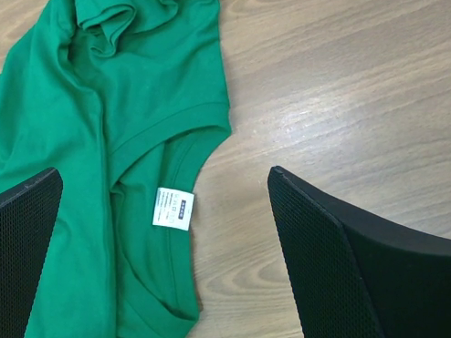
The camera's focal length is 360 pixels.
**Question:** Does the TCP fall short of the white label at (175,209) after 90 mm along its heading?
**Answer:** No

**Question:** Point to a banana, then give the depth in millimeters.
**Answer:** This image doesn't seem to have a banana in it.

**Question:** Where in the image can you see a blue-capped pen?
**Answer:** This photo doesn't show any blue-capped pen.

